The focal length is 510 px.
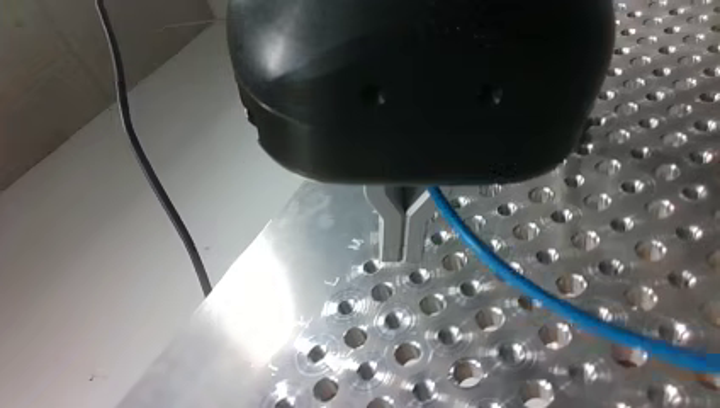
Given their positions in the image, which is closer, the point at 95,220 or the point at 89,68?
the point at 95,220

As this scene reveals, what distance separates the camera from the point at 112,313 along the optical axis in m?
1.263

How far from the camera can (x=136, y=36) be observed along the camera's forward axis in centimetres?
233.9

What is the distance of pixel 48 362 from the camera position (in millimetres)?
1195

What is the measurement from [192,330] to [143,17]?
8.305 ft

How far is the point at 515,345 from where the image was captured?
0.520ft

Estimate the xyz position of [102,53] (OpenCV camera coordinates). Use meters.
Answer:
(-1.135, -0.718, 2.234)

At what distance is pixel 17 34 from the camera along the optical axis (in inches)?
76.48

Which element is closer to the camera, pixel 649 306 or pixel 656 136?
pixel 649 306

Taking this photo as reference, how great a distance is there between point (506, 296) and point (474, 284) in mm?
12

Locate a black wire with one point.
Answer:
(153, 179)

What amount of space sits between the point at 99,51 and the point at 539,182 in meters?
2.457

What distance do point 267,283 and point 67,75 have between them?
2337mm

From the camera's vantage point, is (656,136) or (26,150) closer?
(656,136)

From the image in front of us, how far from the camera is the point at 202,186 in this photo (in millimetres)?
1591

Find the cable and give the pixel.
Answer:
(544, 294)

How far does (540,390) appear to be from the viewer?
0.147 metres

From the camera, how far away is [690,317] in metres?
0.150

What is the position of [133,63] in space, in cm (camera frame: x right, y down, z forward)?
(-105.8, -71.2, 235.8)
